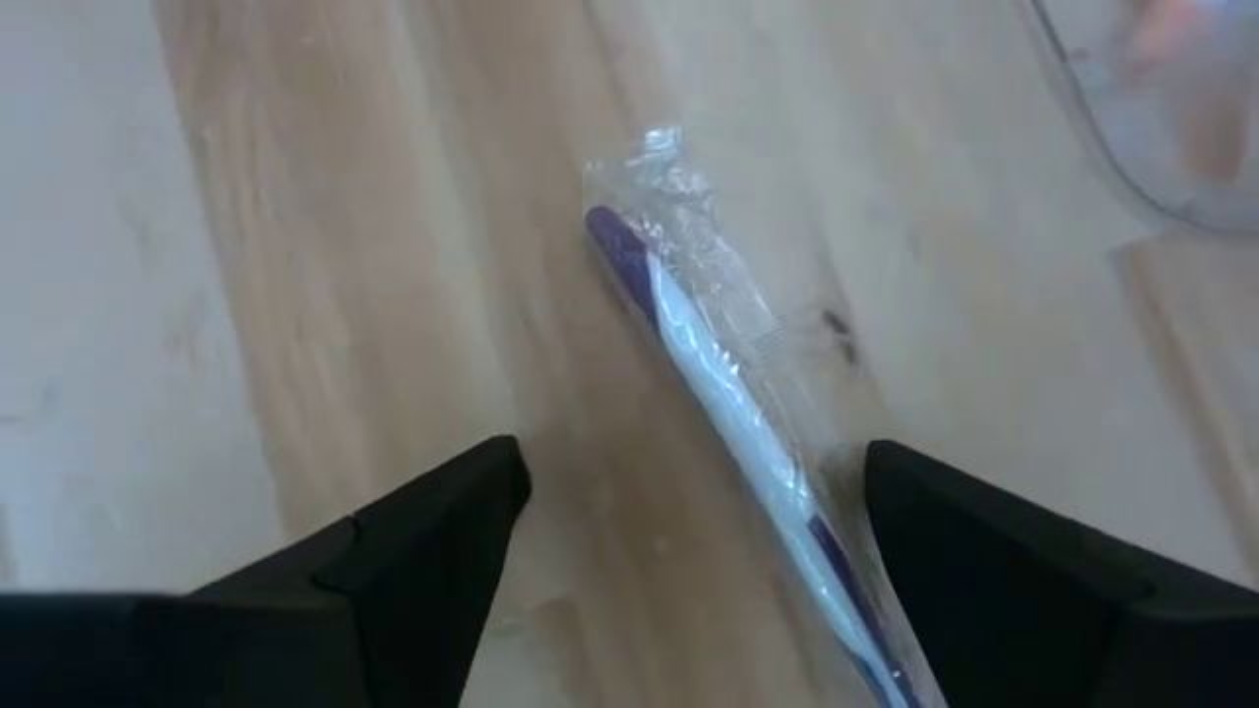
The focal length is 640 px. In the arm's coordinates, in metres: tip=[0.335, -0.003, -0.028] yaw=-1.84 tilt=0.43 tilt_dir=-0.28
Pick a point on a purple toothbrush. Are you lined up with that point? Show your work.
Purple toothbrush: pixel (738, 425)
Spot straight below the gripper: (692, 465)
Gap right in the picture ≈ 0.005 m
Gap up in the picture ≈ 0.007 m
Picture right, in the arm's axes = (cos(yaw), sin(yaw)) = (cos(-1.84), sin(-1.84)) = (-0.266, -0.964)
Picture up, in the arm's axes = (-sin(yaw), cos(yaw)) = (0.964, -0.266)
Move = gap right · picture right + gap up · picture up = 0.005 · (-0.266, -0.964) + 0.007 · (0.964, -0.266) = (0.005, -0.007) m
Target = tip + move = (0.335, -0.003) + (0.005, -0.007) = (0.340, -0.010) m
Length of the move = √(0.005² + (-0.007)²) = 0.009 m
Lined up (within 0.02 m)? 0.009 < 0.02, so yes
